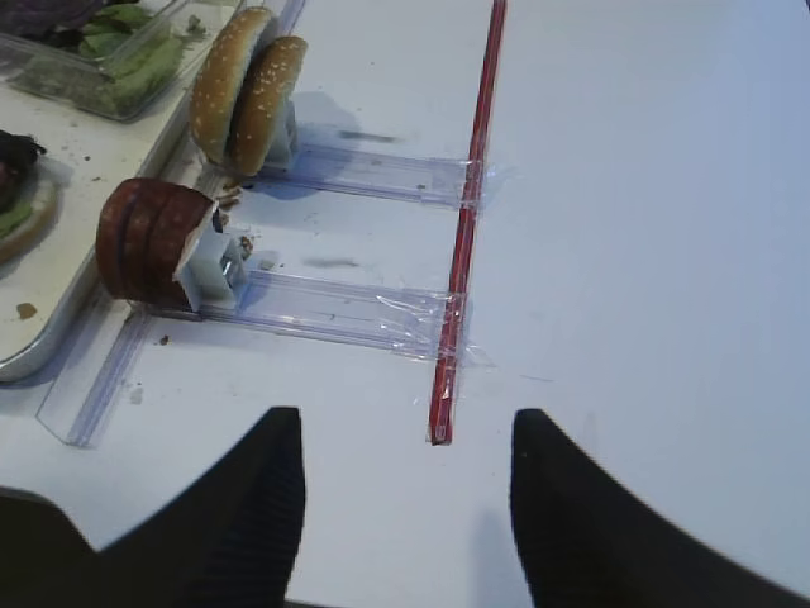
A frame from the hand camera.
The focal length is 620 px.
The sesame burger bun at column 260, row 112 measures 2.4 cm across.
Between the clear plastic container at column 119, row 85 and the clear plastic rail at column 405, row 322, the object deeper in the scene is the clear plastic container.
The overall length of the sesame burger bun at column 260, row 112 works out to 7.7 cm.
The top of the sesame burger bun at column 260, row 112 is 8.6 cm above the tabletop.
